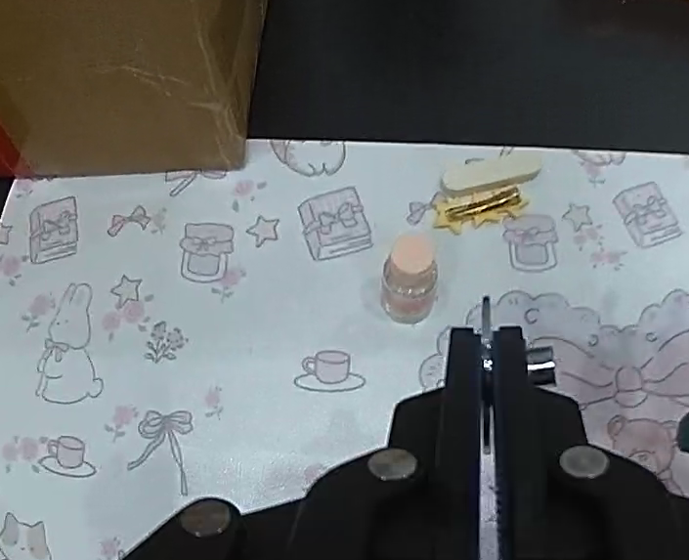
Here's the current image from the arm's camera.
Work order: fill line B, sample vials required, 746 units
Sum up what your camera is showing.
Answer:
A black gripper is over a mat with cute printed drawings, near a small capped bottle, a gold and cream item and a cardboard box.
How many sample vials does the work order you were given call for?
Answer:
The work order calls for 746 units.
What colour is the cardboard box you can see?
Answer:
Brown
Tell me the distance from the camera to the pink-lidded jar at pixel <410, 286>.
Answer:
Looks like 25.9 centimeters.
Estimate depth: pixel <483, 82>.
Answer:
Close to 35.2 centimeters.
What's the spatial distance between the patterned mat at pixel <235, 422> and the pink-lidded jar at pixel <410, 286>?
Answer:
approx 10.7 centimeters
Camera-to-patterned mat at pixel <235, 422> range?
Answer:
28.0 centimeters from the camera.
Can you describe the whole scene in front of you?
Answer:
My black gripper reaches over a pale mat printed with rabbits, bows, cups and other cute drawings. A small clear bottle with a peach-coloured cap stands on the mat, with a cream and gold star-edged item lying beyond it. A cardboard box sits at the upper left, and the surface behind the mat is dark.
